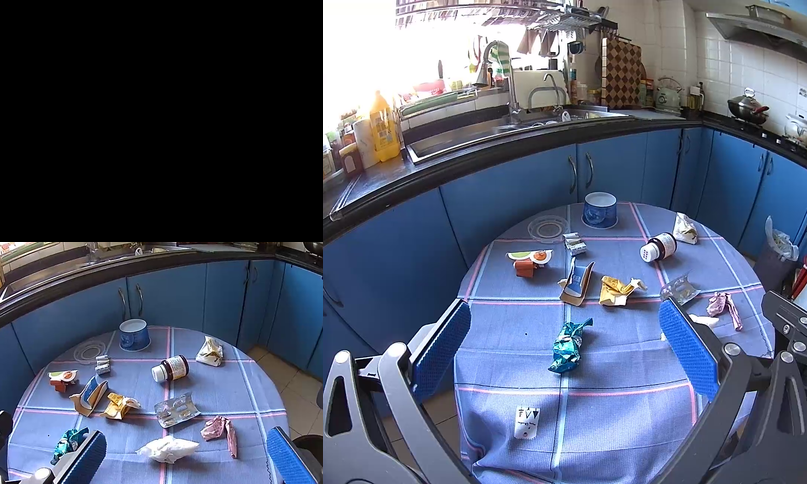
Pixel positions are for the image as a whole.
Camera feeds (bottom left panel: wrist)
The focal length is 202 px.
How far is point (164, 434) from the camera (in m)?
0.325
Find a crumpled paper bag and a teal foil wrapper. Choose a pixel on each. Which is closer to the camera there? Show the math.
Crumpled paper bag: pixel (211, 355), depth ≈ 45.6 cm
Teal foil wrapper: pixel (68, 442), depth ≈ 27.2 cm
Depths: 27.2 < 45.6
Closer: teal foil wrapper
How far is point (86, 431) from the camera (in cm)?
30.1
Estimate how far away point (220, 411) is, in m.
0.364
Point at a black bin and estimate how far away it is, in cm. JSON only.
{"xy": [322, 453], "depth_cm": 38.7}
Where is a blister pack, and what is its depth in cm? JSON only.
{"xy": [178, 410], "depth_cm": 35.5}
